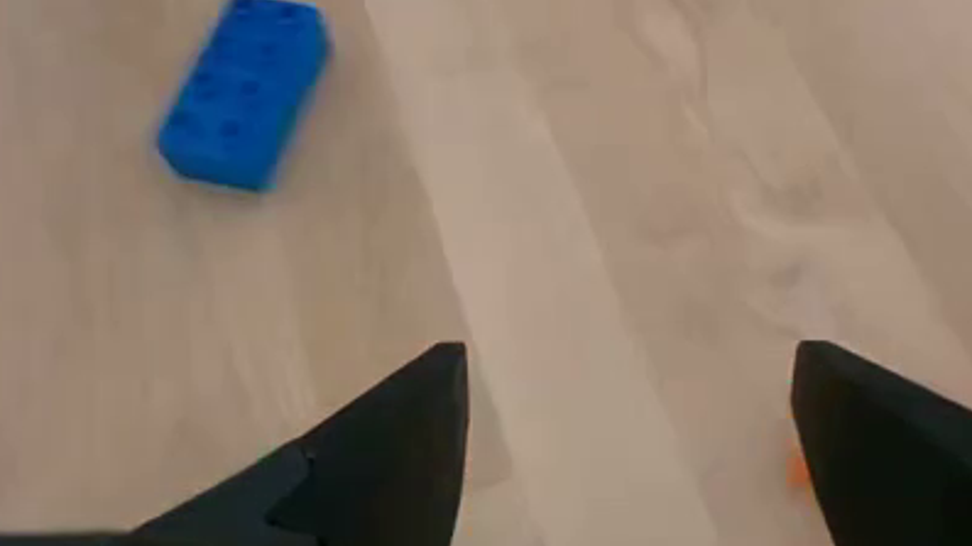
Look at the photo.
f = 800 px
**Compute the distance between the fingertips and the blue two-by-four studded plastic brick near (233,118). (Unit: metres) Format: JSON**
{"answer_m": 0.176}

